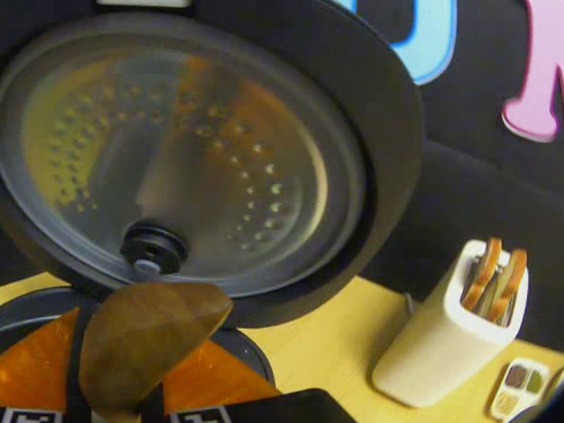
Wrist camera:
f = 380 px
Which is nearer to the camera, would you say: point (205, 362) or point (341, 332)?
Options: point (205, 362) | point (341, 332)
point (205, 362)
So how far away from us is point (59, 352) in this picture?
Options: 0.057 meters | 0.157 meters | 0.095 meters | 0.035 meters
0.095 meters
How far back from the lens is point (365, 304)?
Options: 0.138 meters | 0.561 meters | 0.352 meters | 0.221 meters
0.561 meters
Could you check which is nearer to the camera, point (225, 385) or point (368, 312)?
Options: point (368, 312) | point (225, 385)
point (225, 385)
Camera-to-point (37, 349) range?
Options: 0.045 meters | 0.022 meters | 0.191 meters | 0.093 meters
0.093 meters
What's the length of the vector from point (365, 304) to point (368, 312) (m)?
0.017 meters
